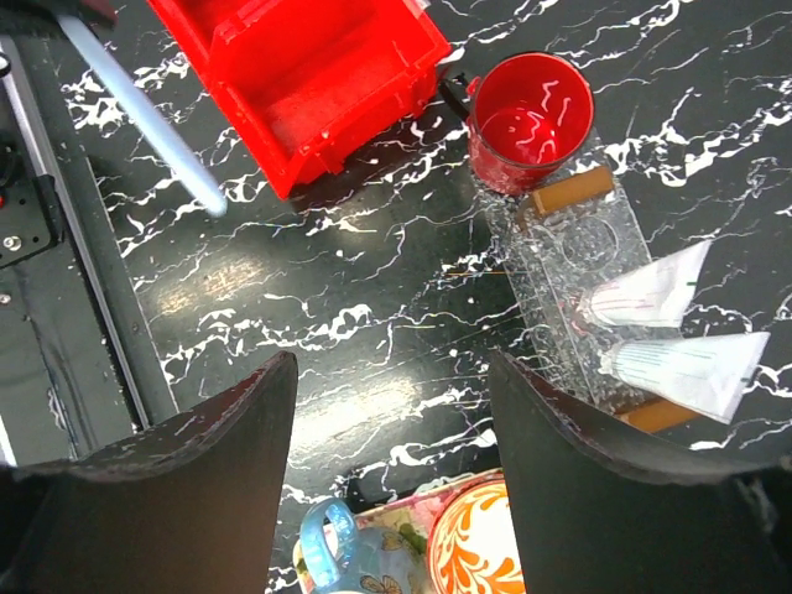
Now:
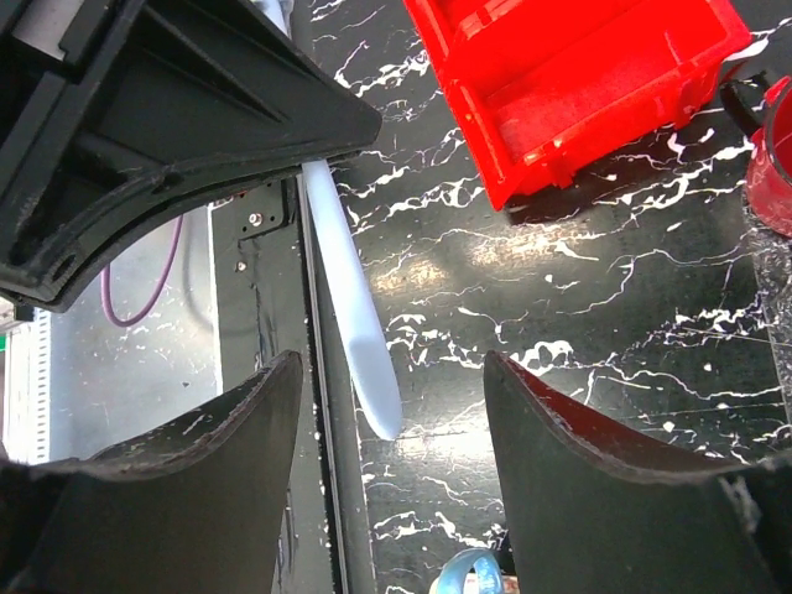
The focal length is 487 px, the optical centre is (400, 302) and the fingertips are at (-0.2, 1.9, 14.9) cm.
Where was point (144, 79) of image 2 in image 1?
out of view
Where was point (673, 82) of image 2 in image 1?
[405, 81]
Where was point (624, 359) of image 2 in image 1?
[411, 308]
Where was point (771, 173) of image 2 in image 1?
[482, 149]
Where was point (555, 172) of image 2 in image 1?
[327, 161]
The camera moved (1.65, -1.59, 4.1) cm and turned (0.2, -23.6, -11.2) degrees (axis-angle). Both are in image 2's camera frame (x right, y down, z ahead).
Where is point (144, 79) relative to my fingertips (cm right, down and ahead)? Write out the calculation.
In image 1: out of view, so can't triangulate
Depth by eye ~ 13.1 cm
Right of the camera ~ -7.0 cm
Down from the camera ~ -6.1 cm
From the fingertips = (right, down, depth) - fingertips = (-7.0, -6.1, 13.1) - (-0.2, 1.9, 14.9) = (-6.8, -8.0, -1.8) cm
Between the fingers? no
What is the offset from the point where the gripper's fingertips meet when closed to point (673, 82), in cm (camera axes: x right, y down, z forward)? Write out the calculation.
In image 1: (405, 81)
Lens distortion: small
Corrected for the turn = (405, 81) rotated by (-0.2, 23.6, 11.2) degrees = (668, 84)
Shift in x = 668 - 673 = -5 px, too small to triangulate
Depth by eye ~ 29.0 cm
Right of the camera ~ 16.5 cm
Down from the camera ~ -13.3 cm
From the fingertips = (right, down, depth) - fingertips = (16.5, -13.3, 29.0) - (-0.2, 1.9, 14.9) = (16.7, -15.2, 14.1) cm
Between the fingers? no
